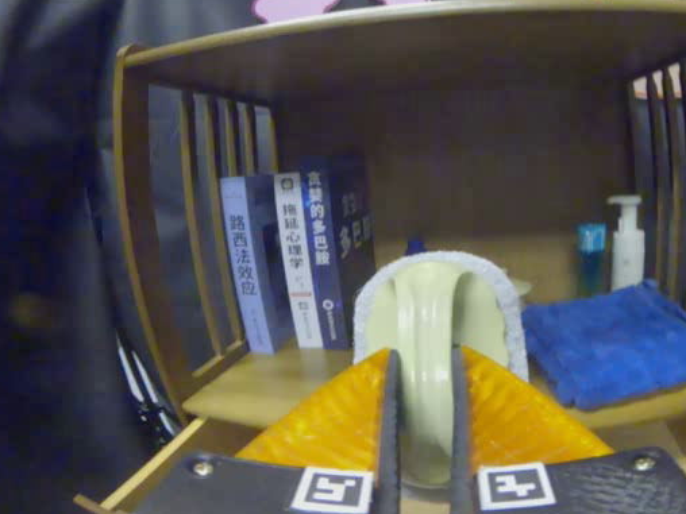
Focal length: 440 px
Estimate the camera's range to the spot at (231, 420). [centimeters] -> 40.1 centimeters.
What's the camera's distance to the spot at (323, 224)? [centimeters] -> 51.1 centimeters.
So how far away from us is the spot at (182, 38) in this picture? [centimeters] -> 67.1 centimeters.
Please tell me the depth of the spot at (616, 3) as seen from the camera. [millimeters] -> 212 millimeters.
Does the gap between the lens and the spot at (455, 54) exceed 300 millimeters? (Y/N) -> Y.
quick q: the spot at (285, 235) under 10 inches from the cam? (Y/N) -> N.
